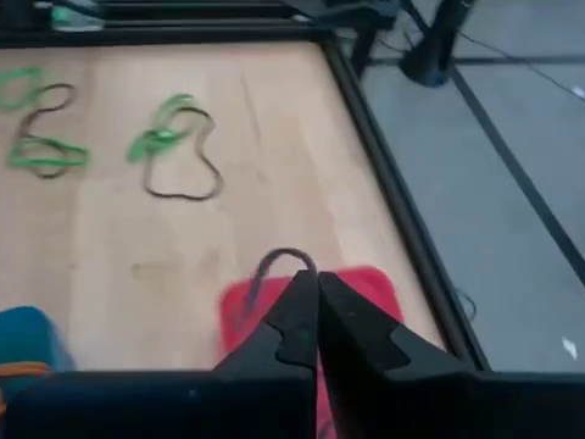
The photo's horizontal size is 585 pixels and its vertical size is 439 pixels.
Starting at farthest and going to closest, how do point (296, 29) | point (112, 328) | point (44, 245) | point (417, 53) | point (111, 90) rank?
point (417, 53) → point (296, 29) → point (111, 90) → point (44, 245) → point (112, 328)

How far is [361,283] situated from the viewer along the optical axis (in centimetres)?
30.0

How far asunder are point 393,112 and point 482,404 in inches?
75.19

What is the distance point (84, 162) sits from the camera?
38.6 centimetres

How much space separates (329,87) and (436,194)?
3.964 feet

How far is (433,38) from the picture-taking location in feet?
5.99

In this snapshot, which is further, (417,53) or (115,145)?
(417,53)

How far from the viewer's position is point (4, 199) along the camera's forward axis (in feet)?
1.15

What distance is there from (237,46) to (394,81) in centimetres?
161.4

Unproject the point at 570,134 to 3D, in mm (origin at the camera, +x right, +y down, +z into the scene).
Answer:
(1357, -413, 1955)

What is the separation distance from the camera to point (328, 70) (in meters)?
0.53

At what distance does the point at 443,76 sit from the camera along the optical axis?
1953 millimetres

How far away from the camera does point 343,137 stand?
0.46 m

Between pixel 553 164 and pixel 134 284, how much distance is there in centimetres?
201.8

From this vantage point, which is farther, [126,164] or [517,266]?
[517,266]

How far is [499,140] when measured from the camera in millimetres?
1838

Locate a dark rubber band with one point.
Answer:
(282, 261)

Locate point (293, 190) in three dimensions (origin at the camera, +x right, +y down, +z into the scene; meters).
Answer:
(0.000, -0.029, 0.407)
